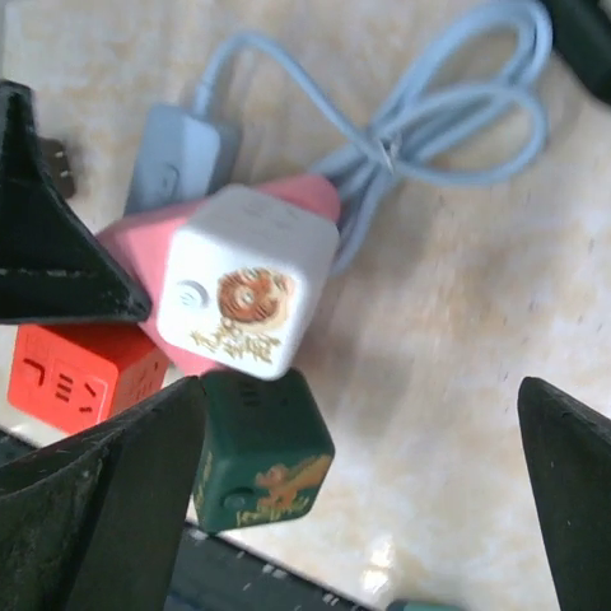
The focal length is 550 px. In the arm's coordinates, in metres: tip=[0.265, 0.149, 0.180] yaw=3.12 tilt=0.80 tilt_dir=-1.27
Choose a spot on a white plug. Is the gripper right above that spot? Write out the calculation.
White plug: pixel (252, 248)
Spot straight below the gripper: (460, 313)
Gap right in the image: about -0.061 m
Gap up in the image: about 0.035 m
Image right, in the arm's axes = (cos(yaw), sin(yaw)) = (cos(3.12), sin(3.12)) = (-1.000, 0.022)
Image up, in the arm's axes = (-sin(yaw), cos(yaw)) = (-0.022, -1.000)
Move = gap right * image right + gap up * image up = -0.061 * (-1.000, 0.022) + 0.035 * (-0.022, -1.000) = (0.060, -0.036) m
New position = tip + move = (0.265, 0.149) + (0.060, -0.036) = (0.325, 0.113) m
Distance to move = sqrt(0.060^2 + (-0.036)^2) = 0.070 m
Lined up (within 0.02 m)? 0.070 >= 0.02, so no
